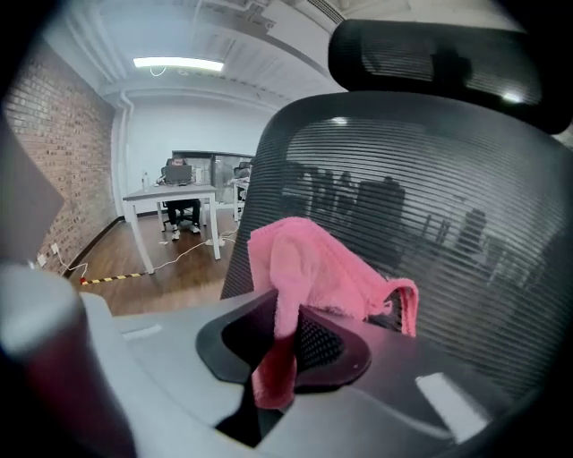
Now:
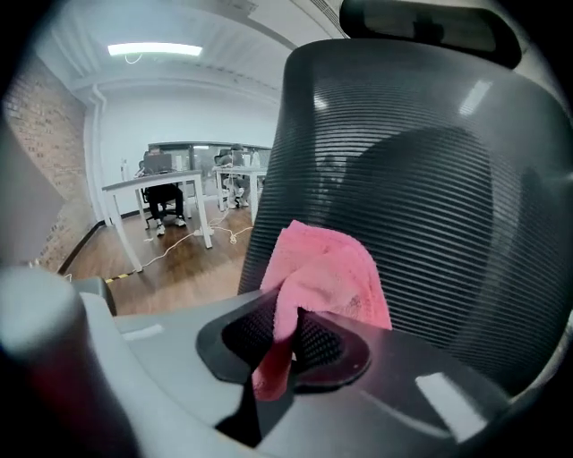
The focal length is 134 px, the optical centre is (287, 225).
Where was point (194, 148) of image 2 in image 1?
[216, 157]
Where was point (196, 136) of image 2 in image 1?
[219, 146]
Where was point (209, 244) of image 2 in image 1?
[217, 256]
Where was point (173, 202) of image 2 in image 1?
[190, 209]
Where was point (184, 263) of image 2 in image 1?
[193, 272]
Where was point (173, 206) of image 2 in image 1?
[190, 212]
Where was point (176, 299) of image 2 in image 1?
[181, 305]
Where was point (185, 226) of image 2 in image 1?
[199, 234]
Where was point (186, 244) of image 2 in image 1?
[197, 253]
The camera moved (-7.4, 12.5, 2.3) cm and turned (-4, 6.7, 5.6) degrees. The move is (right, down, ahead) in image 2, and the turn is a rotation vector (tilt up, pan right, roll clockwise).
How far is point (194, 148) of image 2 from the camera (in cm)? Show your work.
In image 1: (216, 157)
Lens distortion: too large to triangulate
Depth by eye ≈ 235.7 cm
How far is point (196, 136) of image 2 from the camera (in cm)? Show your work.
In image 1: (219, 146)
Lens distortion: too large to triangulate
Depth by eye ≈ 219.4 cm
